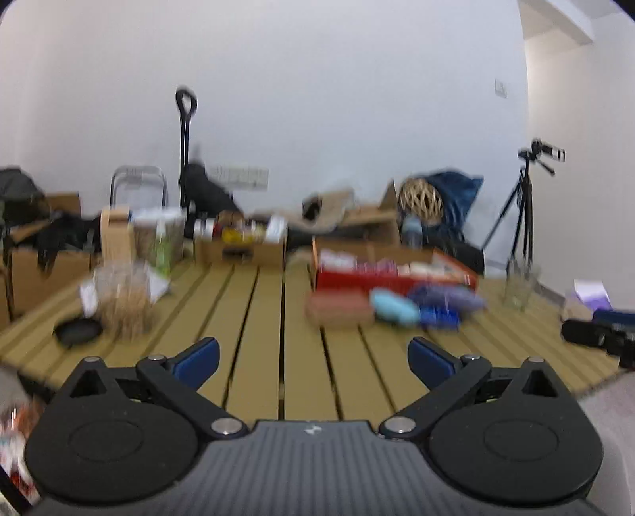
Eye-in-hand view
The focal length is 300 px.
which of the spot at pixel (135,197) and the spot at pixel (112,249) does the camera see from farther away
the spot at pixel (135,197)
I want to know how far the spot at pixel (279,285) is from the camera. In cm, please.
59.5cm
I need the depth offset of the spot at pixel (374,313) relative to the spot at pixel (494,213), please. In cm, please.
-88.0cm
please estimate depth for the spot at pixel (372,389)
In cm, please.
31.4cm
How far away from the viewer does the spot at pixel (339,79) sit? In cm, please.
110.1cm
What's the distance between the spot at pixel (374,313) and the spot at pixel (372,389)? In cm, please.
17.0cm
